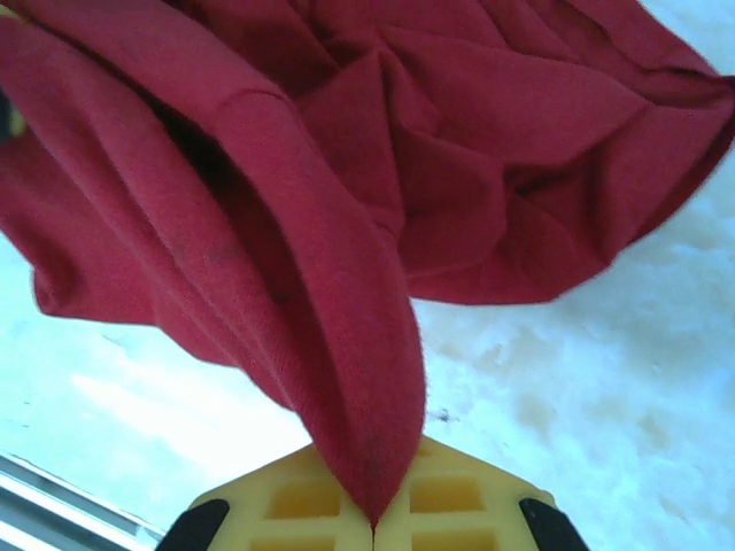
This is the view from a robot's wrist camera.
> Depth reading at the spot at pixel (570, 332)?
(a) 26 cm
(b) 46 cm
a
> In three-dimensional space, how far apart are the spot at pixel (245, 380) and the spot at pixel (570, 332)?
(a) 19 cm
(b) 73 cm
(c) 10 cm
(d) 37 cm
a
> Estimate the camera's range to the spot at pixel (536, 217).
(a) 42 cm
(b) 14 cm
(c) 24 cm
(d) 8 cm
c
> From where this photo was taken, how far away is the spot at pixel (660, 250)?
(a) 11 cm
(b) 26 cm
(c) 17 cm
b
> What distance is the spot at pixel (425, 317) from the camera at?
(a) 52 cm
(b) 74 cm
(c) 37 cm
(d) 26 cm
d
